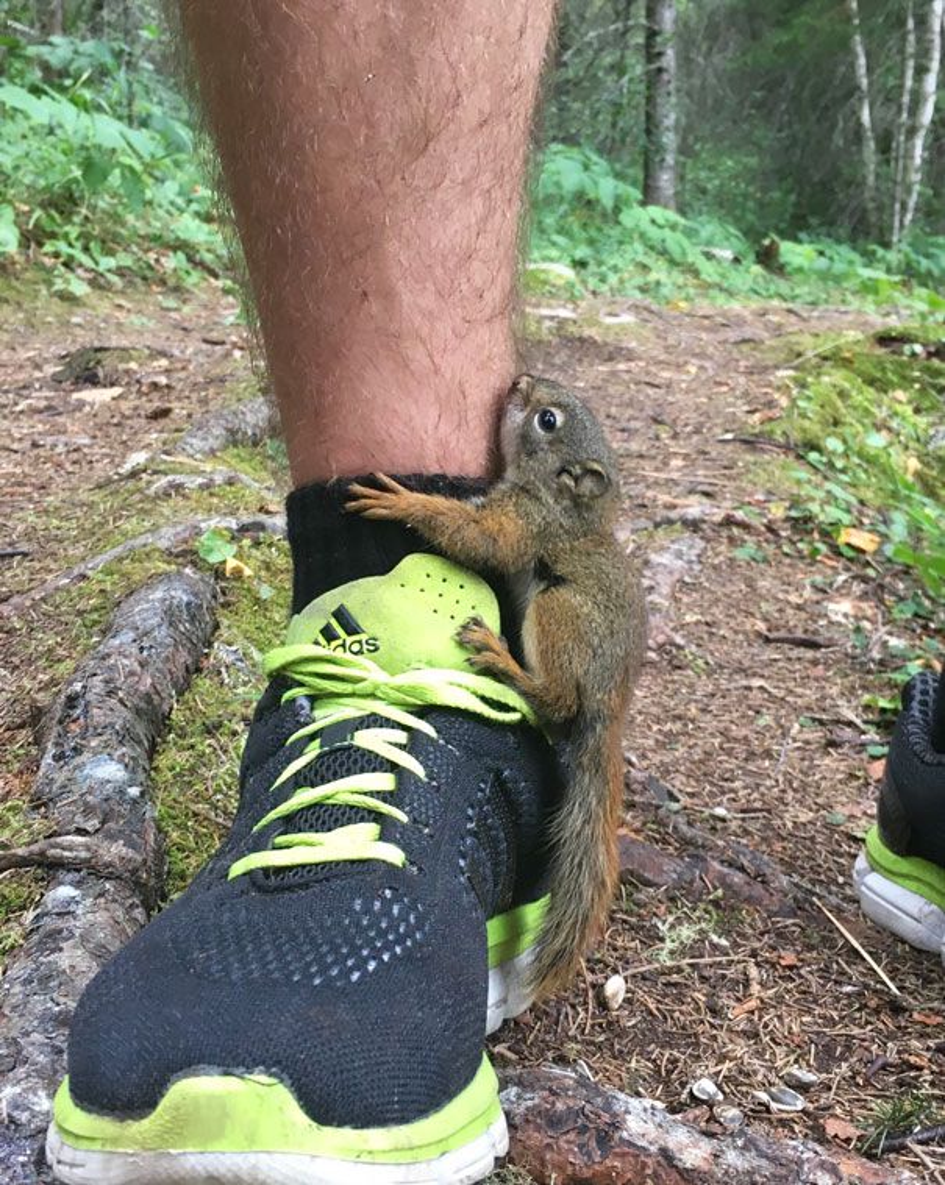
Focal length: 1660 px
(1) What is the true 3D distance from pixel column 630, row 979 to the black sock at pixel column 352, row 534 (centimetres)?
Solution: roughly 17.7 cm
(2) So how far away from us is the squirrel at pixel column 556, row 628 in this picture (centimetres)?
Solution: roughly 57.7 cm
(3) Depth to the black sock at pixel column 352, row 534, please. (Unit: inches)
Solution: roughly 21.3 in
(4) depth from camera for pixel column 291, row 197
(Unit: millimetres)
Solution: roughly 536 mm
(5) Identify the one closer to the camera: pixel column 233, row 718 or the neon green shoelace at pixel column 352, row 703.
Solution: the neon green shoelace at pixel column 352, row 703
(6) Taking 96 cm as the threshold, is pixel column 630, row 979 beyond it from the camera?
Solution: no
